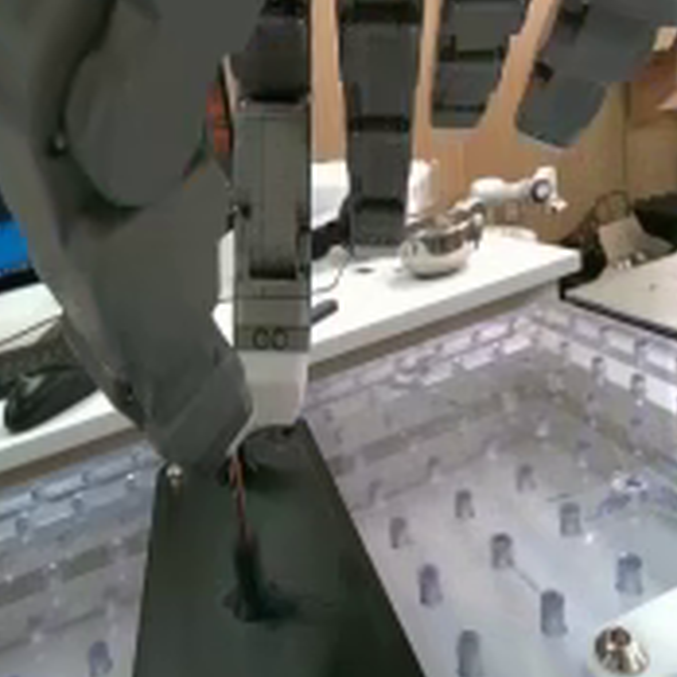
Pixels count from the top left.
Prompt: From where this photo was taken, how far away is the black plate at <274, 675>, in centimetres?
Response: Around 13 centimetres.

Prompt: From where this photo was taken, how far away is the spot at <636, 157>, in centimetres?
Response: Around 292 centimetres.

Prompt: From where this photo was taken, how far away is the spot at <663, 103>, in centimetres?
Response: Around 261 centimetres.

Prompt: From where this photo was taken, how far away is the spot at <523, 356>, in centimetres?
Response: Around 28 centimetres.

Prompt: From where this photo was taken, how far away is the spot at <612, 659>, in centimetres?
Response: Around 11 centimetres.

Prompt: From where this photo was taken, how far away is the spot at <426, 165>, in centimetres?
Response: Around 112 centimetres.

